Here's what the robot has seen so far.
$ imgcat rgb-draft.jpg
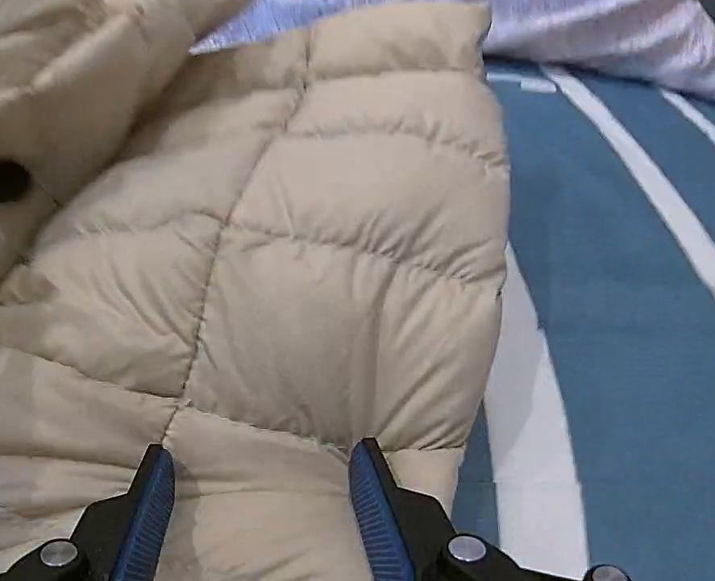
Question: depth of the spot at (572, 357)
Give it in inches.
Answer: It's roughly 6.4 in from the lens.

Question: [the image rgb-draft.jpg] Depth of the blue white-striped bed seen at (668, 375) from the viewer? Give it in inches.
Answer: The camera is 6.2 in from the blue white-striped bed seen at (668, 375).

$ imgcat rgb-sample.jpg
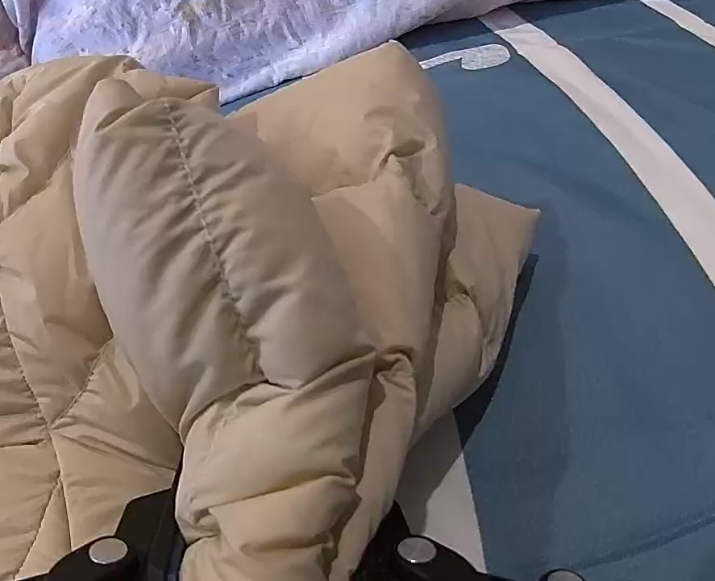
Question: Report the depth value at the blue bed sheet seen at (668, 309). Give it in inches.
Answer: Its depth is about 5.6 in.

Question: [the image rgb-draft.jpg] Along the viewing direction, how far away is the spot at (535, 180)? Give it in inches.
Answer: Estimated at 9.7 in.

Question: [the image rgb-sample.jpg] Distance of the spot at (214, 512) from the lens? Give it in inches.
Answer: Somewhere near 2.6 in.

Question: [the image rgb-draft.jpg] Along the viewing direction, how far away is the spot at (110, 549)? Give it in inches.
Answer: That's 2.6 in.

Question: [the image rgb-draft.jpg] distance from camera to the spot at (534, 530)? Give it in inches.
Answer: About 4.7 in.

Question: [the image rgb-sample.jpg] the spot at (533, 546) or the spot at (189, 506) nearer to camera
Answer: The spot at (189, 506) is the nearer one.

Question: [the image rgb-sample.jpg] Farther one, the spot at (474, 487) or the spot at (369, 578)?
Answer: The spot at (474, 487) is the more distant one.

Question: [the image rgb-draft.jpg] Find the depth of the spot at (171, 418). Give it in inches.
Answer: It's 4.3 in away.

